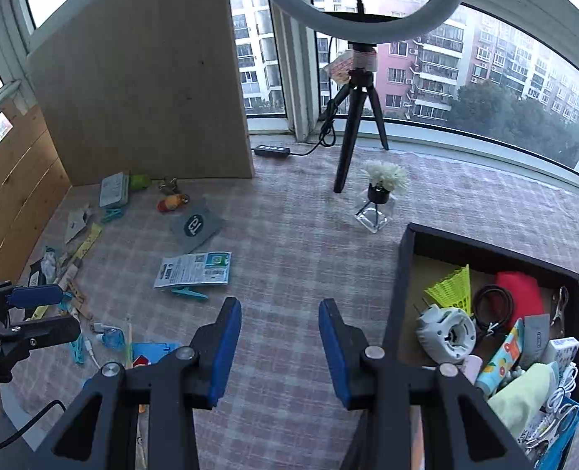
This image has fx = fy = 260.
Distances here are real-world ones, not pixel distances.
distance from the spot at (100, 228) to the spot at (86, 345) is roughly 23.3 cm
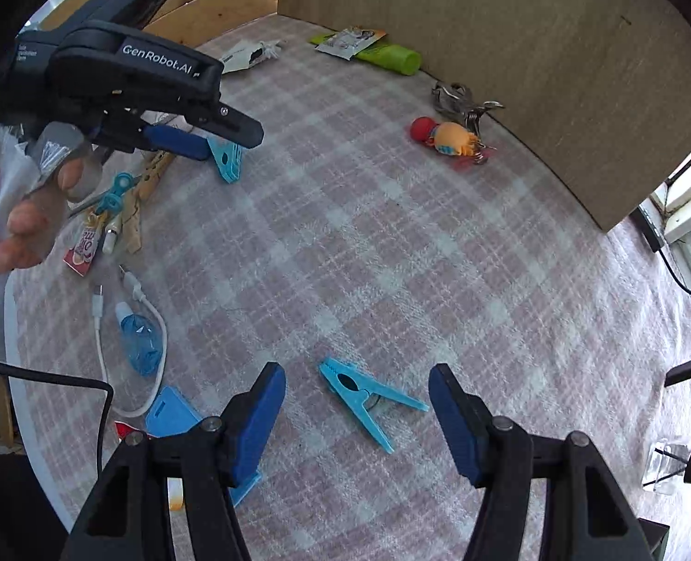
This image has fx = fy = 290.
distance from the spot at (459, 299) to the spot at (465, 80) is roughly 19.4 cm
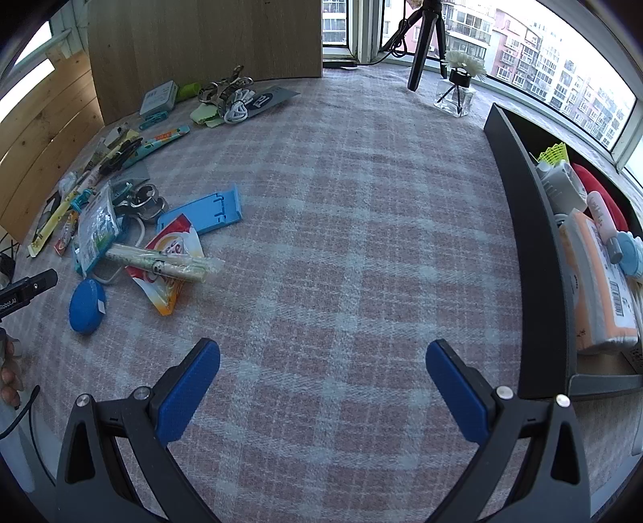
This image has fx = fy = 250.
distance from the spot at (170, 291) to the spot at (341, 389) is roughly 12.1 cm
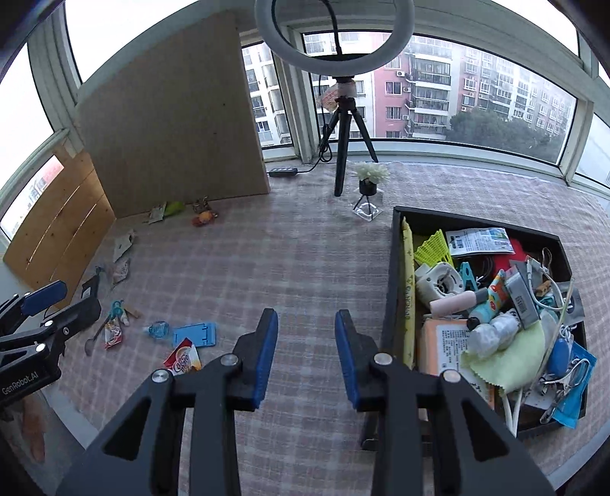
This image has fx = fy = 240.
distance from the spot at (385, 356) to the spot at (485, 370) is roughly 18.9 cm
